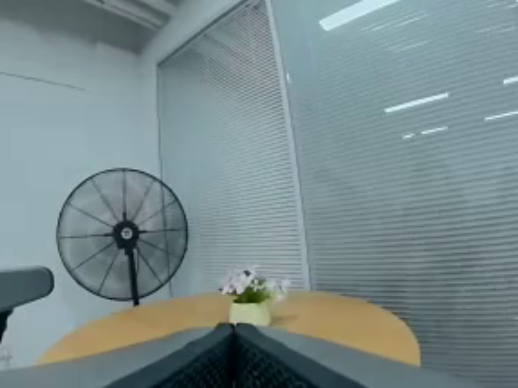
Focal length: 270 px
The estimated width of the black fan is 0.75 m.
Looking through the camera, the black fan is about 1.55 m away.
